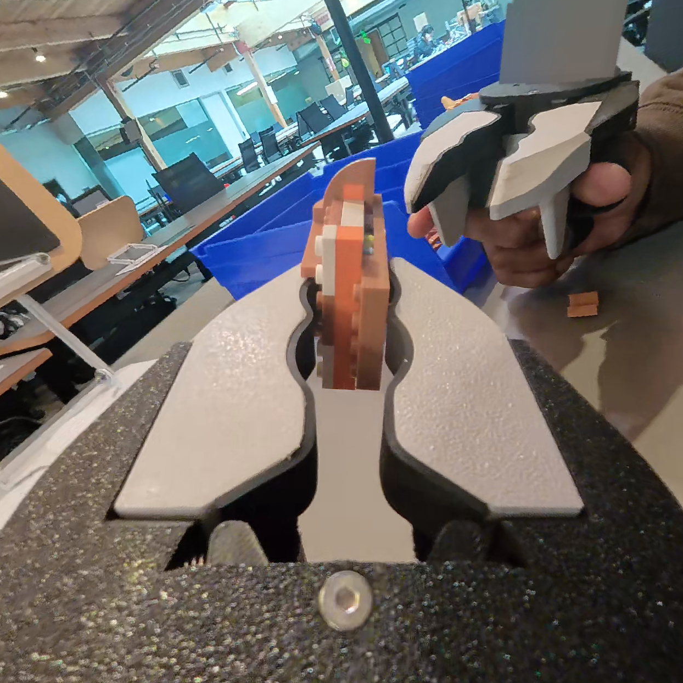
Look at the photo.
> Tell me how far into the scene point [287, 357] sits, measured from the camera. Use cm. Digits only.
9
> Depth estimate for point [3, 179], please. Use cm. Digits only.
48
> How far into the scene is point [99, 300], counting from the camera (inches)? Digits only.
68
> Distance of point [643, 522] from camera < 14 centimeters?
yes
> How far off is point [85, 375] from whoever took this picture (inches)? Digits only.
80
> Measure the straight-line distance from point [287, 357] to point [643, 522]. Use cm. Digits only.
6
